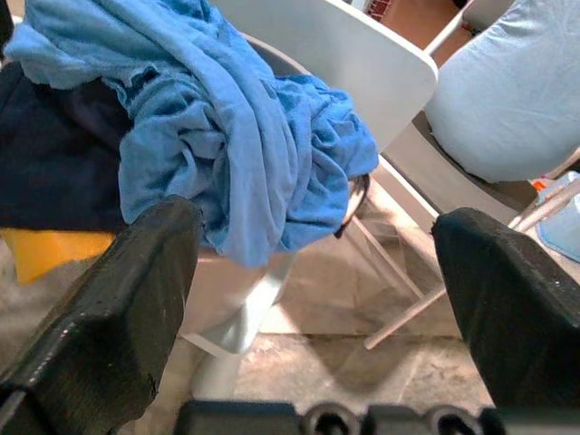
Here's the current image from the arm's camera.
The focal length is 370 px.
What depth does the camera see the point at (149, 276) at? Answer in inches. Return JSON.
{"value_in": 2.6}
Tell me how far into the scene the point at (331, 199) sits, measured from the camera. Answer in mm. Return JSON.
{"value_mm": 329}
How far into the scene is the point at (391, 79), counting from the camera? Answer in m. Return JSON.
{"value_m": 0.488}
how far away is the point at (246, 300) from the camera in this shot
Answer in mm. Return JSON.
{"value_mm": 582}
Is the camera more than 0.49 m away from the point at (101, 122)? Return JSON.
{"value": false}
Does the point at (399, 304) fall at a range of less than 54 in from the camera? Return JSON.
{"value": true}
